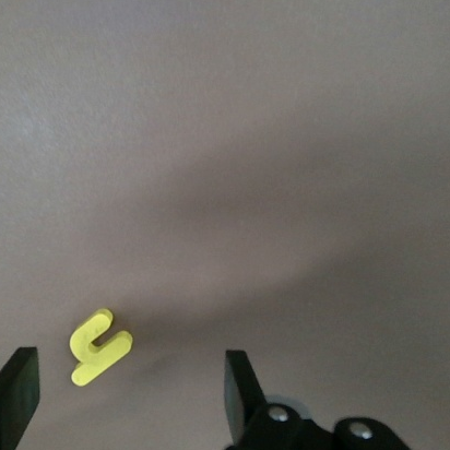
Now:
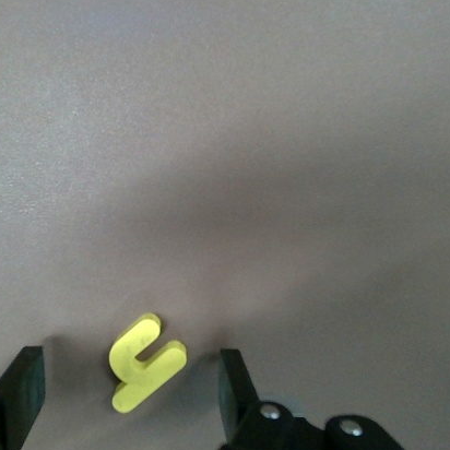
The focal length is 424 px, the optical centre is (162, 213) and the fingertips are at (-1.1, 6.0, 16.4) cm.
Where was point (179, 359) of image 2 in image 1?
[125, 346]
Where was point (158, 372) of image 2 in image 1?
[109, 355]
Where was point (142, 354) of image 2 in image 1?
[96, 341]
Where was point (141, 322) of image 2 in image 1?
[96, 316]
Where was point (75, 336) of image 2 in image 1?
[44, 325]
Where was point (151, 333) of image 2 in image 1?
[103, 325]
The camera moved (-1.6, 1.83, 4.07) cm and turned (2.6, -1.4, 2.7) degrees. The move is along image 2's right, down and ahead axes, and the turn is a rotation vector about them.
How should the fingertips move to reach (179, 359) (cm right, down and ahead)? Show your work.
Match in image 1: (125, 346)
Lens distortion: small
With the camera's turn undone = (125, 346) rotated by (-2.6, 1.4, -2.7) degrees = (142, 369)
Parallax in x = 142 − 179 = -37 px
Pixels from centre = 142 − 162 = -20 px
Depth = (focal length × move right − pixels from centre × move ahead) ÷ parallax = (424 × (-1.6) − (-20) × 4.07) ÷ (-37) = (-678.4 − (-81.4)) ÷ (-37) = -597 ÷ (-37) = 16.1 cm
Right of the camera = (x − centre x) × depth ÷ focal length = (179 − 162) × 16.1 ÷ 424 = 0.6 cm
Down from the camera = (y − centre y) × depth ÷ focal length = (359 − 213) × 16.1 ÷ 424 = 5.5 cm
Offset = (right, down, depth) − fingertips = (0.6, 5.5, 16.1) − (-1.1, 6.0, 16.4) = (1.7, -0.5, -0.3) cm
Between the fingers? yes
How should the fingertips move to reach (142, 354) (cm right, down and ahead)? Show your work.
Match in image 1: (96, 341)
Lens distortion: small
With the camera's turn undone = (96, 341) rotated by (-2.6, 1.4, -2.7) degrees = (112, 365)
Parallax in x = 112 − 142 = -30 px
Pixels from centre = 112 − 162 = -50 px
Depth = (focal length × move right − pixels from centre × move ahead) ÷ parallax = (424 × (-1.6) − (-50) × 4.07) ÷ (-30) = (-678.4 − (-203.5)) ÷ (-30) = -474.9 ÷ (-30) = 15.8 cm
Right of the camera = (x − centre x) × depth ÷ focal length = (142 − 162) × 15.8 ÷ 424 = -0.7 cm
Down from the camera = (y − centre y) × depth ÷ focal length = (354 − 213) × 15.8 ÷ 424 = 5.3 cm
Offset = (right, down, depth) − fingertips = (-0.7, 5.3, 15.8) − (-1.1, 6.0, 16.4) = (0.4, -0.7, -0.6) cm
Between the fingers? yes
